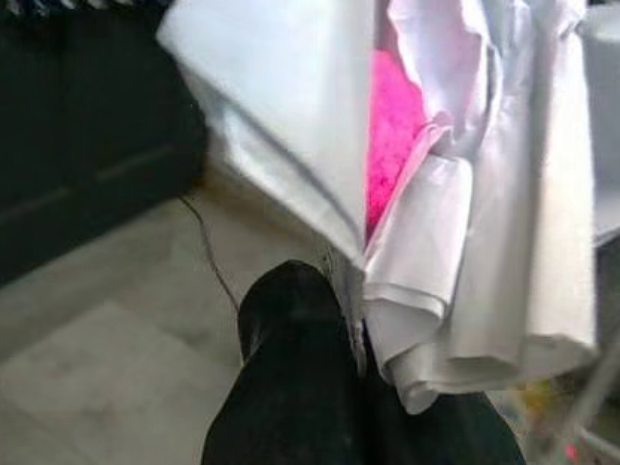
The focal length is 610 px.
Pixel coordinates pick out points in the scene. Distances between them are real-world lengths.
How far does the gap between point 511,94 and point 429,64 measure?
10mm

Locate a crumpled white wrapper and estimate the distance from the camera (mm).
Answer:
(467,137), 70 mm

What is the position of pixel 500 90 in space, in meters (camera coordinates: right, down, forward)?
(0.022, -0.016, 0.072)

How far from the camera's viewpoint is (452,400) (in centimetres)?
6.5

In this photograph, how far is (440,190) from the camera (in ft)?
0.219

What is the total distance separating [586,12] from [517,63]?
0.036ft

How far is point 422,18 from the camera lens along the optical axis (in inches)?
2.99

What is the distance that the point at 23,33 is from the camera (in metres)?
0.975

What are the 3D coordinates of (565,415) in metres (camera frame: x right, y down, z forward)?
(0.468, 0.336, 1.112)

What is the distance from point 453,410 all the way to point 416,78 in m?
0.039

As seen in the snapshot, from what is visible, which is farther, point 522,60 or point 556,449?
point 556,449

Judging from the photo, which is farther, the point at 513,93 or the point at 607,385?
the point at 607,385

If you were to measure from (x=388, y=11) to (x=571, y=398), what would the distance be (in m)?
1.231

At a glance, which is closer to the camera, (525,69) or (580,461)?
(525,69)

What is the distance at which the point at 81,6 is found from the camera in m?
0.965

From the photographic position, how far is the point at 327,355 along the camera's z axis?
2.59 inches

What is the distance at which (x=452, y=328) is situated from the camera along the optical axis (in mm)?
62

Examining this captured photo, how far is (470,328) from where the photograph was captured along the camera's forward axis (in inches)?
2.41
